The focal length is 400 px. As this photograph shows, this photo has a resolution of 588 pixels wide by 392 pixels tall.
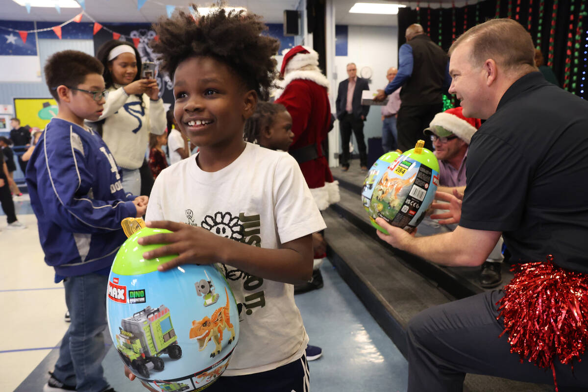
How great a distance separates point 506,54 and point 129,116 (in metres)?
1.98

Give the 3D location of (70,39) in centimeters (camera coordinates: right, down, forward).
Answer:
(-574, -401, 1016)

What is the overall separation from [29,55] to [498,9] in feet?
35.6

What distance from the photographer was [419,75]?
13.2 ft

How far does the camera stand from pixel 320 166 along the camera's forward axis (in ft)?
9.45

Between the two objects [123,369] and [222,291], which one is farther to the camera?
[123,369]

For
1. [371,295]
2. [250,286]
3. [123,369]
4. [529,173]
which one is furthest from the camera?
[371,295]

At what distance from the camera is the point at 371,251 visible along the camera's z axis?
341cm

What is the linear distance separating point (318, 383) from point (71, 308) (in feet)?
3.79

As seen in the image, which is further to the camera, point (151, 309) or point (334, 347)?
point (334, 347)

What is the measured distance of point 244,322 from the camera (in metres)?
0.93

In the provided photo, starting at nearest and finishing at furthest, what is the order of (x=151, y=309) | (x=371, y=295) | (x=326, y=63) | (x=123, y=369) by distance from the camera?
1. (x=151, y=309)
2. (x=123, y=369)
3. (x=371, y=295)
4. (x=326, y=63)

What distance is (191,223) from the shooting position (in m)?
0.95

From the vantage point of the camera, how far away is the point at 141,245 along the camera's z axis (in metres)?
0.73

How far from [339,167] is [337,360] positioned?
5.84 m

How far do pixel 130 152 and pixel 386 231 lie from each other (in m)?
1.58

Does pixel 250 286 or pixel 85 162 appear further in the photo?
pixel 85 162

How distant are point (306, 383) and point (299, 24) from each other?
7763 mm

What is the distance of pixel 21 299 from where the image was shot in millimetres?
3117

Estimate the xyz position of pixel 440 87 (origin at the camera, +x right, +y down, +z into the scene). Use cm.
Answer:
(151, -111, 406)

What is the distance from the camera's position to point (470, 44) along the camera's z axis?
51.9 inches

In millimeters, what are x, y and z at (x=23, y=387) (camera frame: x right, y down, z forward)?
(-1342, 951, 1962)

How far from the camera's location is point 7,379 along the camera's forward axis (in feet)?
6.67
